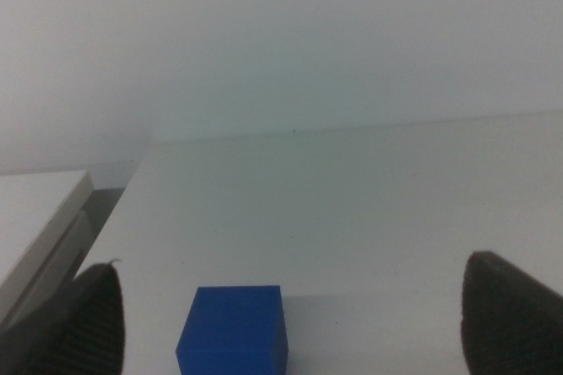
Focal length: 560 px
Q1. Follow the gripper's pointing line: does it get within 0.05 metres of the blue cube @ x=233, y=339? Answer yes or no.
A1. no

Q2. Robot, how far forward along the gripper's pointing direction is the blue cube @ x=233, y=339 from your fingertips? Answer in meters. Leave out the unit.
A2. 0.142

